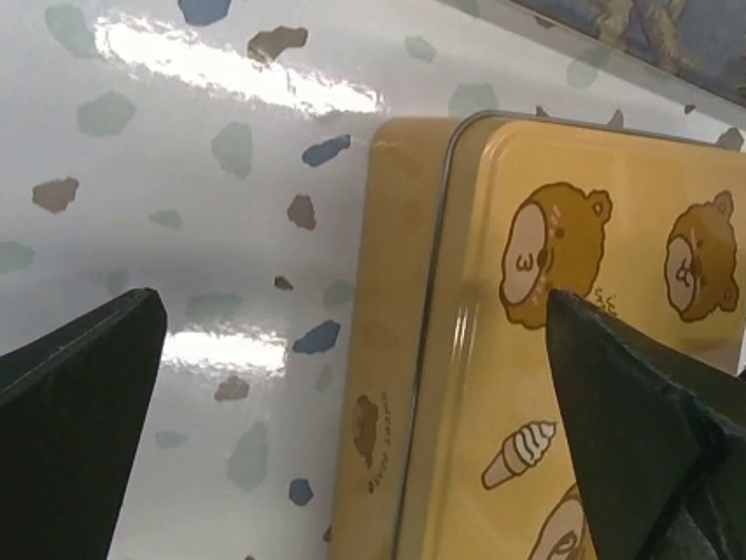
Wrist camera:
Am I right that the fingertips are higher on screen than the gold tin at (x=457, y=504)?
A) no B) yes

B

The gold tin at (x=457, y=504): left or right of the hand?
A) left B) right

B

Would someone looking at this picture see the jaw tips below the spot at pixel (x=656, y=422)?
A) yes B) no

B

